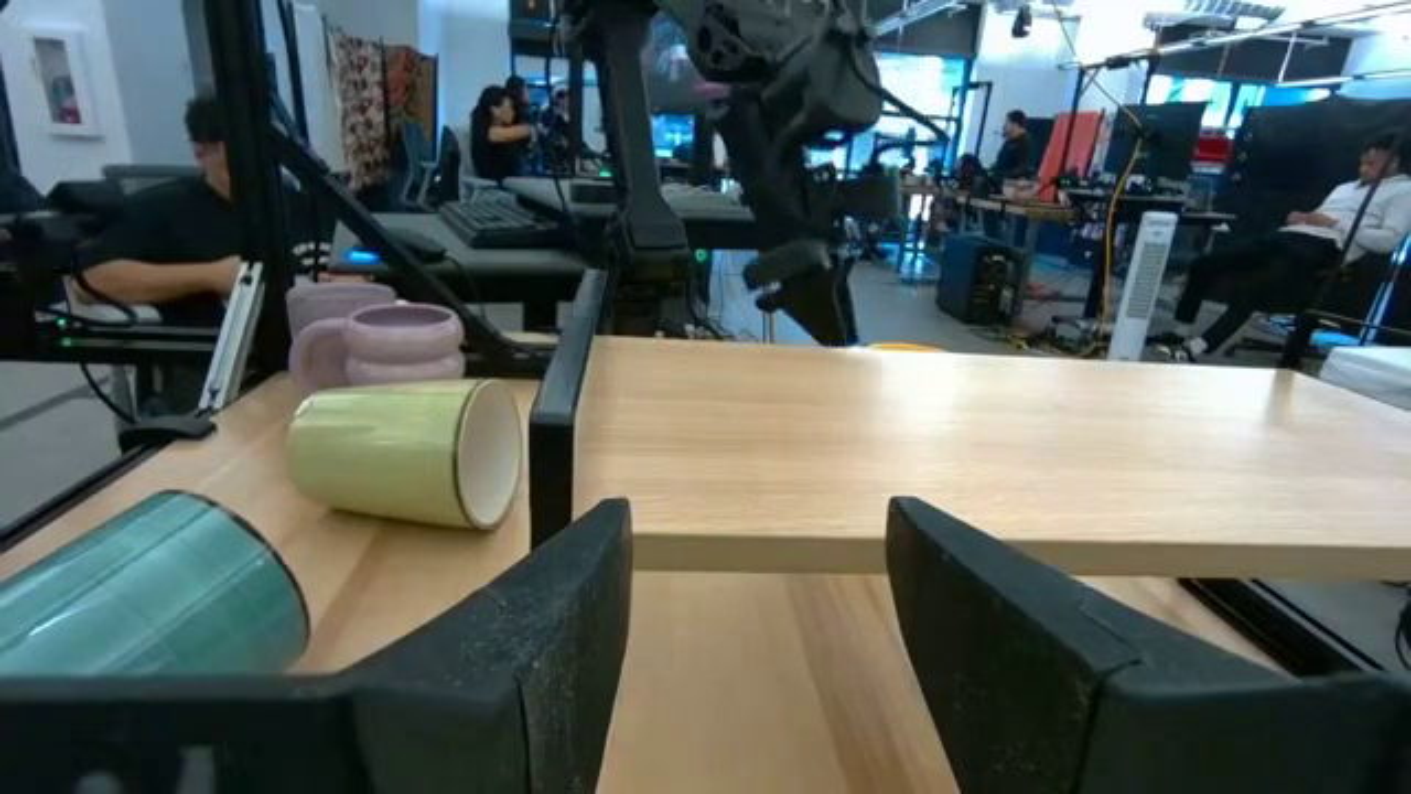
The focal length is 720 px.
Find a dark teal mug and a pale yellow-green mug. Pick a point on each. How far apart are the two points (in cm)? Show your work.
Dark teal mug: pixel (164, 596), depth ≈ 25.8 cm
Pale yellow-green mug: pixel (404, 451), depth ≈ 42.2 cm
Offset in the image plane ≈ 4.6 cm
Depth offset = 42.2 - 25.8 = 16.4 cm
Straight-line distance = sqrt(offset in the image plane^2 + depth offset^2) = sqrt(4.6^2 + 16.4^2) = 17.0 cm
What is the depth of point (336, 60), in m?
3.976
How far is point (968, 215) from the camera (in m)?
4.133
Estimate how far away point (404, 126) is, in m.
4.412
